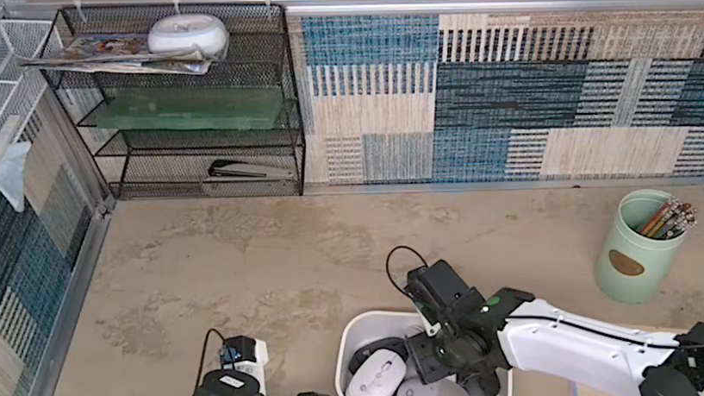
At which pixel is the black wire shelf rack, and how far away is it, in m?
(149, 143), 1.171 m
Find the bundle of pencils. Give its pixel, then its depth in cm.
(673, 218), 93.9 cm
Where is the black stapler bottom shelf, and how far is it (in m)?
(243, 169), 1.105 m
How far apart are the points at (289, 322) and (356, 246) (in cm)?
18.4
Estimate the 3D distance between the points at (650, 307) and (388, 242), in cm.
44.6
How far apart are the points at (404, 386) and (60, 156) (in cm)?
72.9
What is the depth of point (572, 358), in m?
0.598
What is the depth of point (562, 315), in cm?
64.0
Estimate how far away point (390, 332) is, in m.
0.993
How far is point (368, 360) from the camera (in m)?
0.932
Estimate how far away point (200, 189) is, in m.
1.095
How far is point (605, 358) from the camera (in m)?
0.570
